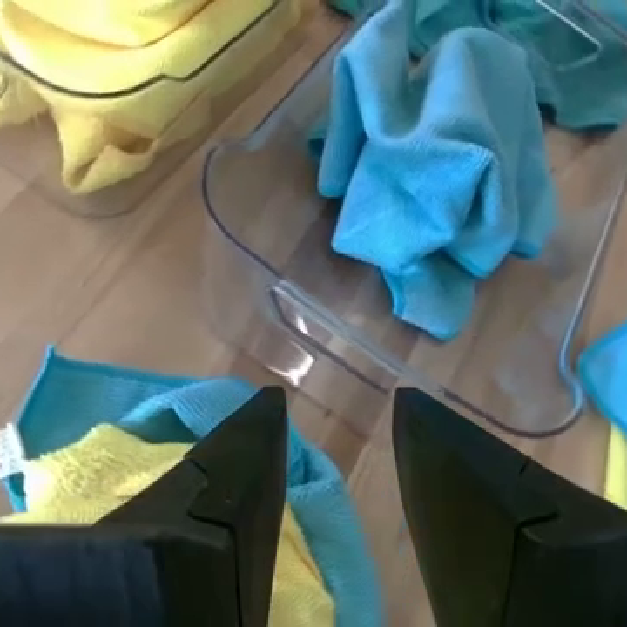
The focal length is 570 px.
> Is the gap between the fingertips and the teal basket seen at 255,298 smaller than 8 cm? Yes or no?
no
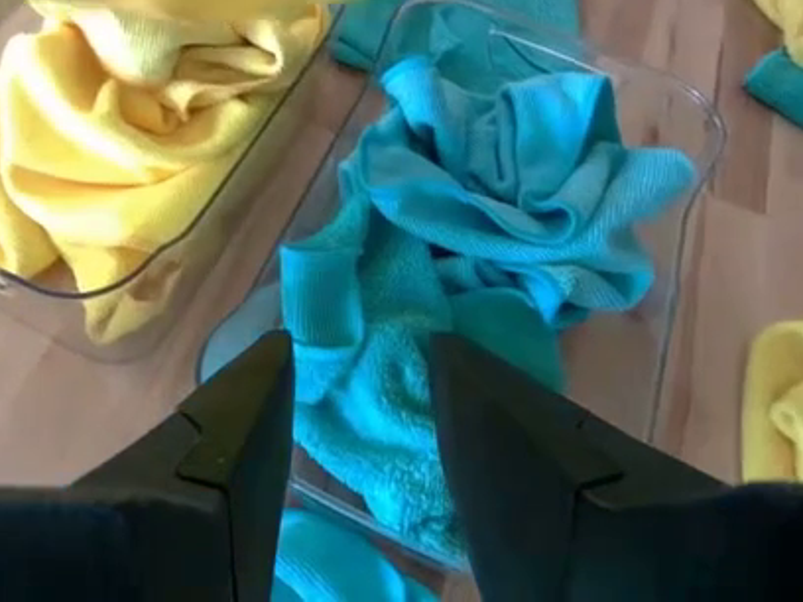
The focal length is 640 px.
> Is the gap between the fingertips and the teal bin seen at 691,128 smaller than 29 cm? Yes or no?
no
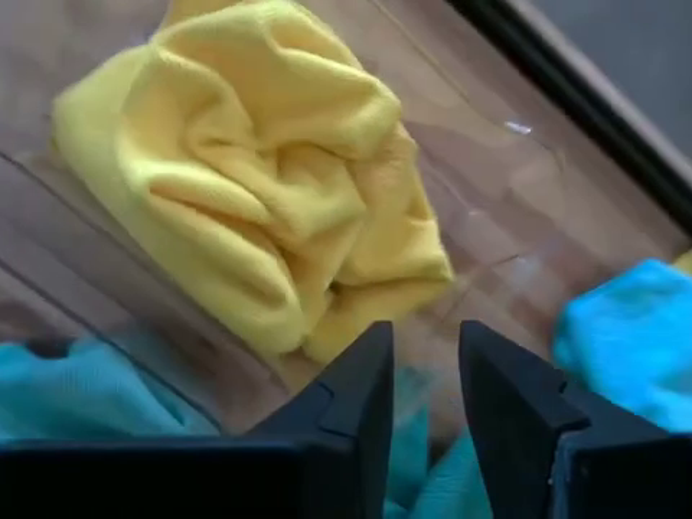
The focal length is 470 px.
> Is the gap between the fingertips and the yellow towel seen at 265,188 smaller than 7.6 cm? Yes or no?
no
